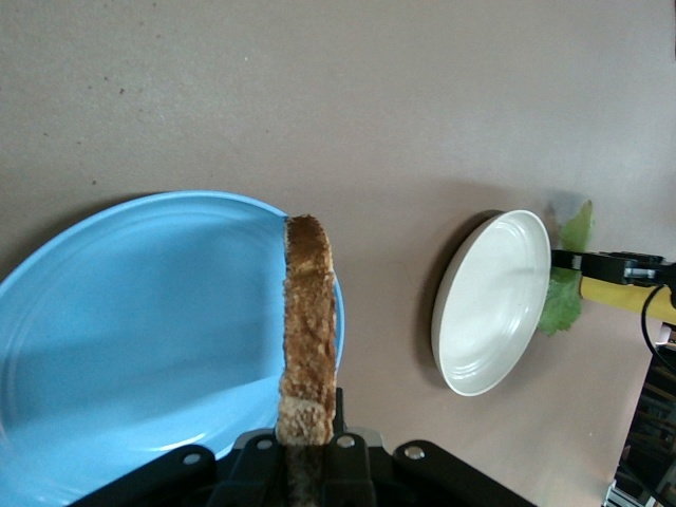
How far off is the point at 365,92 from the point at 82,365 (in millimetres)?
236

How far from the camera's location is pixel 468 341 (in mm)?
437

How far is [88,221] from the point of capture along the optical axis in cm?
18.2

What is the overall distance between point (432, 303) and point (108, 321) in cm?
27.6

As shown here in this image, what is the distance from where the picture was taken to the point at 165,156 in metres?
0.210

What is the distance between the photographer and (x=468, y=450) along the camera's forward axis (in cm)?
51.9

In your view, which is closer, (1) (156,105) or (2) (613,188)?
(1) (156,105)

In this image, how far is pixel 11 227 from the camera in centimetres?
17.7

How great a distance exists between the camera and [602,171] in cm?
57.2

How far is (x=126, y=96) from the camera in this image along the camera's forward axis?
19.3 centimetres

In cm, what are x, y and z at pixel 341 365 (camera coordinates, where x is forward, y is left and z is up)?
(33.1, 0.0, -8.7)

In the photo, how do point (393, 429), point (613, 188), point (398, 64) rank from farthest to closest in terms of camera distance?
point (613, 188)
point (393, 429)
point (398, 64)

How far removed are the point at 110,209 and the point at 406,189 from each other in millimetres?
215

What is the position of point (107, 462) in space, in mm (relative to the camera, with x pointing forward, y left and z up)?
(215, 124, -108)

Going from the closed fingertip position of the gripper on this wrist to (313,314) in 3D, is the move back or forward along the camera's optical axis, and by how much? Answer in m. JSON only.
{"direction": "back", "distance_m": 0.033}

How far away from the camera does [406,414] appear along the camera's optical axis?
407mm

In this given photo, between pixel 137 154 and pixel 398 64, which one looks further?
pixel 398 64

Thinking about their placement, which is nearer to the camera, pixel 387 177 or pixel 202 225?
pixel 202 225

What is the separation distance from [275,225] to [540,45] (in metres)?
0.341

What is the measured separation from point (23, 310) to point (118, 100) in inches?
4.08

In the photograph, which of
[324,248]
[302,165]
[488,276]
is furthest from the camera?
[488,276]

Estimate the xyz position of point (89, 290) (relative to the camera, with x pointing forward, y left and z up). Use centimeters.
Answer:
(19.4, 12.0, -1.6)

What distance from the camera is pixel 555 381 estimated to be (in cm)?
66.1

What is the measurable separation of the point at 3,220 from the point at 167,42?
110 mm

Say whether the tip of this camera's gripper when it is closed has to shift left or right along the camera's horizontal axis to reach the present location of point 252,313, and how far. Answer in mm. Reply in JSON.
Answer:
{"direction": "left", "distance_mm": 45}

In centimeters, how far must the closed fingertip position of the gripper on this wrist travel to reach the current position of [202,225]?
11.7

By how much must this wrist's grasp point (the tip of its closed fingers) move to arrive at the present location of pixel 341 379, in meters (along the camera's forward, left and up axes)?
(0.172, -0.011, -0.038)
